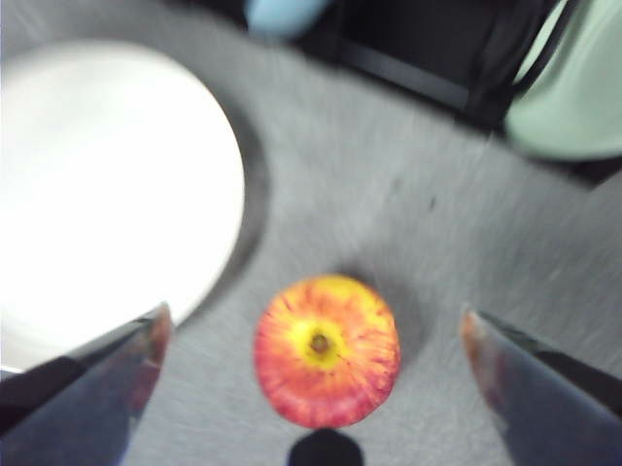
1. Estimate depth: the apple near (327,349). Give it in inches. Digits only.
7.5
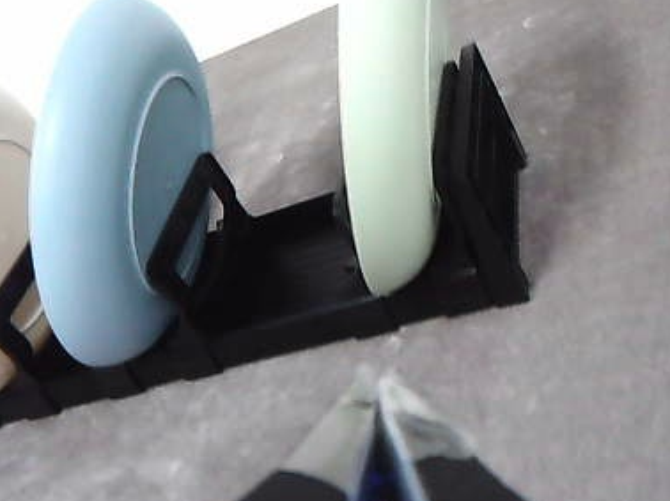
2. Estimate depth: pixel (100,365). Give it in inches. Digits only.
16.7
